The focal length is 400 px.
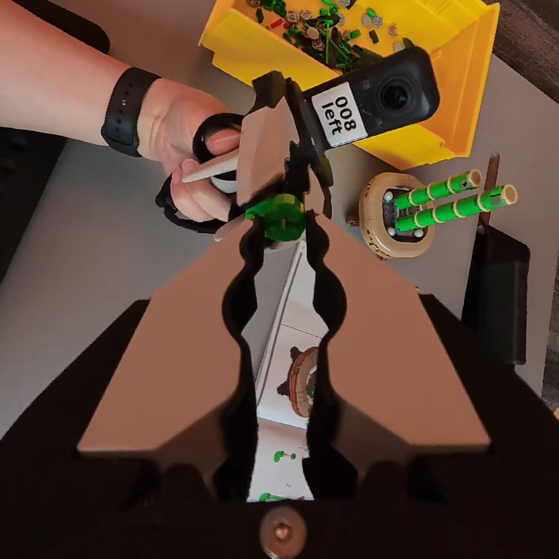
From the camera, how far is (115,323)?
9.0cm

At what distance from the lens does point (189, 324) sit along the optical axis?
0.089 m

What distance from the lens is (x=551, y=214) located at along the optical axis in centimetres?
62.5

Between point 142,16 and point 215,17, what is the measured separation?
0.080 m

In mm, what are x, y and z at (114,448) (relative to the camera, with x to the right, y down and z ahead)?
(-26, 27, 67)

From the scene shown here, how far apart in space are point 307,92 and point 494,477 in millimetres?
271

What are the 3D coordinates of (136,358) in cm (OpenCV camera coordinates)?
(-2.9, 1.5, 8.1)

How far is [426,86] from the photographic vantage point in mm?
237

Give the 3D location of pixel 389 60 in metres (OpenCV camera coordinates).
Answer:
(0.068, -0.137, 0.239)

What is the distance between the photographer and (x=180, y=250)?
394 mm

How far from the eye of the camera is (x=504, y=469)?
62 mm

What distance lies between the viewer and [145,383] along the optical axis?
77 mm

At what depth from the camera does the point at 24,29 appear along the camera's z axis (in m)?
0.278

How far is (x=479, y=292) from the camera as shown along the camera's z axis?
0.547m
